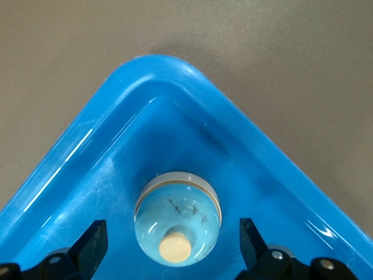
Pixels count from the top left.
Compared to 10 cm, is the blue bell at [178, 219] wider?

no

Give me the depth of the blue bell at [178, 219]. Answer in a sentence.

It's roughly 14 cm from the lens.

